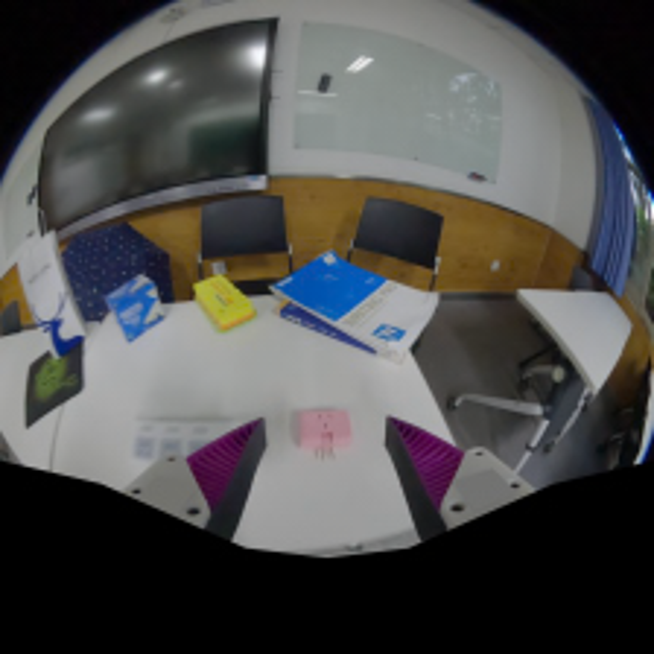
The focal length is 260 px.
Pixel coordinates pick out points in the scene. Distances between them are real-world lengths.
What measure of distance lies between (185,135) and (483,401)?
1.933 m

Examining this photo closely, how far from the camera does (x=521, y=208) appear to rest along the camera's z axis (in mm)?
1606

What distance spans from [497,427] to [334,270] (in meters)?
1.323

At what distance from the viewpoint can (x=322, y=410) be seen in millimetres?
350

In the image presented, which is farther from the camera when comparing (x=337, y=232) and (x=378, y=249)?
(x=337, y=232)

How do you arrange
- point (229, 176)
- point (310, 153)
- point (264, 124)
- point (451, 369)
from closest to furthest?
point (264, 124)
point (229, 176)
point (310, 153)
point (451, 369)

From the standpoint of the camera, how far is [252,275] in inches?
63.71

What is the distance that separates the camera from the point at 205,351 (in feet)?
1.393

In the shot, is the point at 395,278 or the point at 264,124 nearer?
the point at 264,124

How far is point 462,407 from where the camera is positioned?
1264mm

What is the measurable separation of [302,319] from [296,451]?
0.255 meters

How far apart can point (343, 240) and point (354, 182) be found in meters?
0.392

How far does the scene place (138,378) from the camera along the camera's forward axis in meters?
0.355

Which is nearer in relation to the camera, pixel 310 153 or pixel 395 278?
pixel 310 153

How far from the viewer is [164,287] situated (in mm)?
1147

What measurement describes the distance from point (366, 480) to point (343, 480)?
29 mm

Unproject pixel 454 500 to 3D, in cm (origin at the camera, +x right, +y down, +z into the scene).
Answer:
(4.5, 6.2, 6.6)

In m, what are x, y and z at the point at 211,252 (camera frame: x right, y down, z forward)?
(-0.579, -0.368, 1.152)

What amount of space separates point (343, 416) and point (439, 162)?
5.617 ft

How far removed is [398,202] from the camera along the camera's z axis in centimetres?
116.5

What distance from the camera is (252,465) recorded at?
0.122 meters

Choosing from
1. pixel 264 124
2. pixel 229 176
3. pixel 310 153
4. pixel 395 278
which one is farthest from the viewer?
pixel 395 278

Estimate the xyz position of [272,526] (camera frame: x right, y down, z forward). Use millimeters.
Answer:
(-62, 230, 217)
